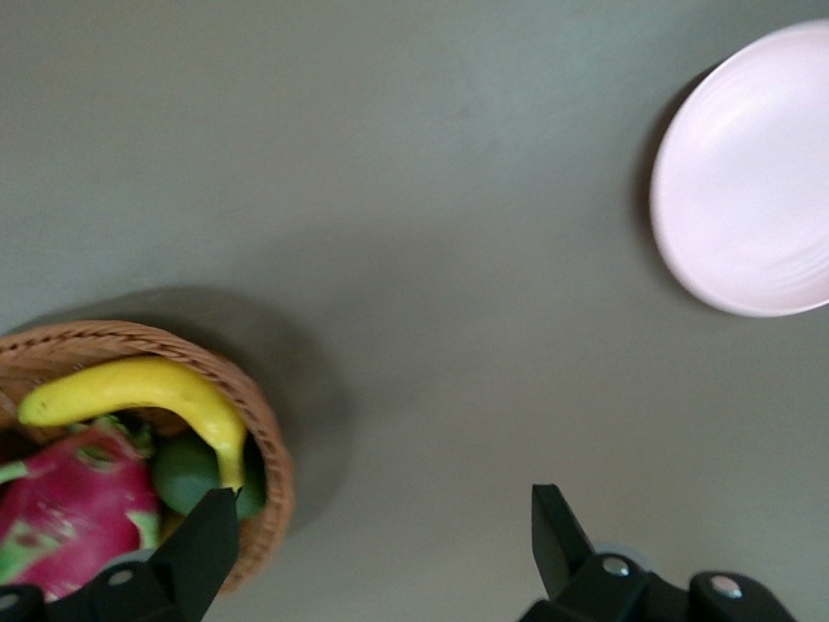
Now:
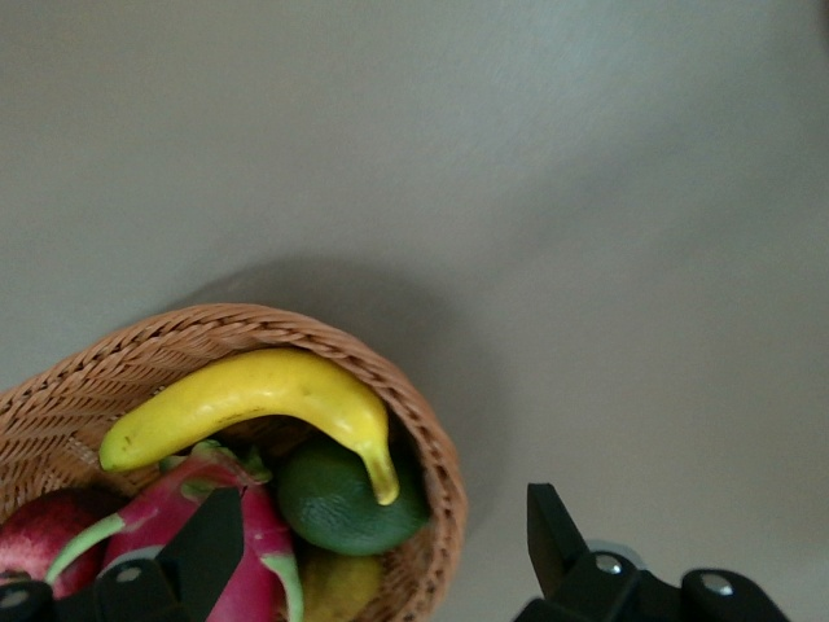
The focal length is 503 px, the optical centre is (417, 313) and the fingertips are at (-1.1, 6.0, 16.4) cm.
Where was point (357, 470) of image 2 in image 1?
[215, 462]
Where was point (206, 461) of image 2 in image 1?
[102, 433]
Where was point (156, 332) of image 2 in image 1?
[79, 333]
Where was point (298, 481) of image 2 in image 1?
[169, 462]
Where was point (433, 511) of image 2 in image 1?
[266, 502]
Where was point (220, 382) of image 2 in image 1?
[124, 376]
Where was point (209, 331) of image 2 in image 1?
[120, 341]
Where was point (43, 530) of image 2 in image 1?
out of view
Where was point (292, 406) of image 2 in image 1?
[175, 405]
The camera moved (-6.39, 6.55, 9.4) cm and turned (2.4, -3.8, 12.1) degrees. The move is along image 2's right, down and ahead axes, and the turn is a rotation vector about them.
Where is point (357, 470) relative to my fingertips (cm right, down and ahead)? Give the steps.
In image 1: (215, 462)
Lens distortion: small
Corrected for the turn = (215, 462) rotated by (-2.4, 3.8, -12.1) degrees = (287, 517)
Disparity in x = 287 - 357 = -70 px
Pixels from centre = 287 - 417 = -130 px
Depth = (focal length × move right - pixels from centre × move ahead) / disparity = (503 × (-6.39) - (-130) × 9.4) / (-70) = (-3214.17 - (-1222)) / (-70) = -1992.17 / (-70) = 28.5 cm
Right of the camera = (x - centre x) × depth / focal length = (357 - 417) × 28.5 / 503 = -3.4 cm
Down from the camera = (y - centre y) × depth / focal length = (470 - 313) × 28.5 / 503 = 8.9 cm
From the fingertips = (right, down, depth) - fingertips = (-3.4, 8.9, 28.5) - (-1.1, 6.0, 16.4) = (-2.3, 2.9, 12.1) cm
Between the fingers? no
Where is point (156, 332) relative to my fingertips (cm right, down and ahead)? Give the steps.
In image 1: (79, 333)
Lens distortion: small
Corrected for the turn = (79, 333) rotated by (-2.4, 3.8, -12.1) degrees = (137, 417)
Disparity in y = 417 - 332 = 85 px
Pixels from centre = 417 - 313 = 104 px
Depth = (focal length × move down - pixels from centre × move ahead) / disparity = (503 × 6.55 - 104 × 9.4) / 85 = (3294.65 - 977.6) / 85 = 2317.05 / 85 = 27.3 cm
Right of the camera ≈ -14.4 cm
Down from the camera ≈ 1.1 cm
From the fingertips = (right, down, depth) - fingertips = (-14.4, 1.1, 27.3) - (-1.1, 6.0, 16.4) = (-13.3, -4.9, 10.9) cm
Between the fingers? no
